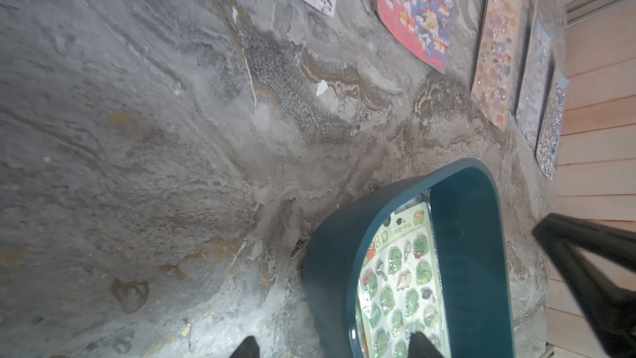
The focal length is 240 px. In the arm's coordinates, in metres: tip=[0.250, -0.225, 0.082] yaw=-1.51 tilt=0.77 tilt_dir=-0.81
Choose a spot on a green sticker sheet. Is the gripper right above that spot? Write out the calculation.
Green sticker sheet: at (401, 287)
Going straight down, the gripper lands at: (270, 294)
Gap right in the image ≈ 0.092 m
Gap up in the image ≈ -0.007 m (measured in the arm's xy plane; from this camera angle, the point appears above the landing spot)
Image right, in the arm's axes = (cos(yaw), sin(yaw)) = (cos(-1.51), sin(-1.51)) = (0.061, -0.998)
Image up, in the arm's axes = (-sin(yaw), cos(yaw)) = (0.998, 0.061)
Move = gap right × image right + gap up × image up = 0.092 × (0.061, -0.998) + (-0.007) × (0.998, 0.061) = (-0.001, -0.092) m
Target = tip + move = (0.250, -0.225) + (-0.001, -0.092) = (0.249, -0.317) m
Distance to move = √((-0.001)² + (-0.092)²) = 0.092 m
Lined up (within 0.02 m)? 0.092 ≥ 0.02, so no
